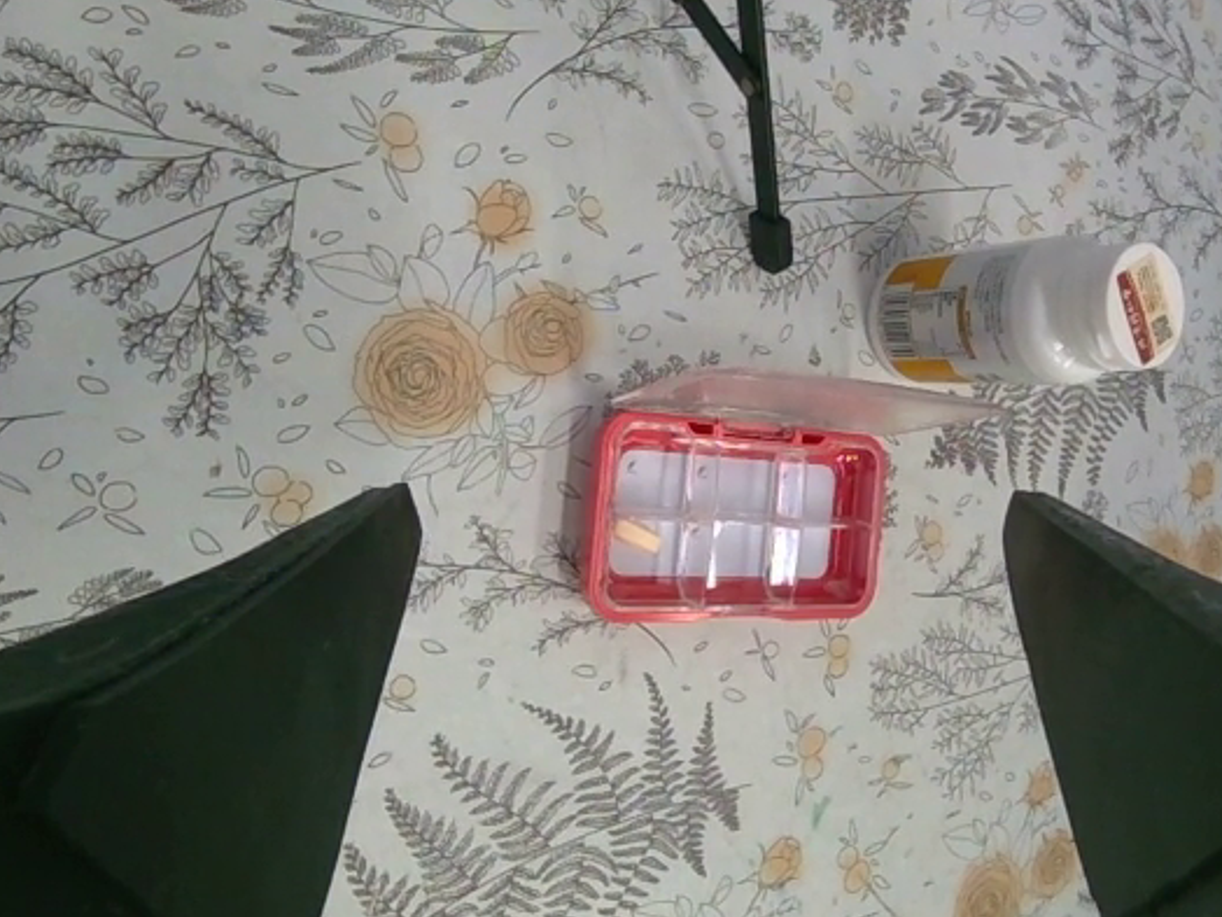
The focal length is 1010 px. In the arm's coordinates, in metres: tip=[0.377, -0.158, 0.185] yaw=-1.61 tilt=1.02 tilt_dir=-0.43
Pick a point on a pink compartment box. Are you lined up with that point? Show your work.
Pink compartment box: at (735, 519)
Spot straight below the gripper: (403, 466)
Error right in the picture ≈ 0.114 m
Error up in the picture ≈ -0.021 m
Picture right, in the arm's axes = (cos(yaw), sin(yaw)) = (cos(-1.61), sin(-1.61)) = (-0.039, -0.999)
Picture up, in the arm's axes = (-sin(yaw), cos(yaw)) = (0.999, -0.039)
Move = error right * picture right + error up * picture up = 0.114 * (-0.039, -0.999) + (-0.021) * (0.999, -0.039) = (-0.025, -0.113) m
Goal = tip + move = (0.377, -0.158) + (-0.025, -0.113) = (0.352, -0.271) m
Distance to move = sqrt((-0.025)^2 + (-0.113)^2) = 0.116 m
Lined up (within 0.02 m)? 0.116 >= 0.02, so no
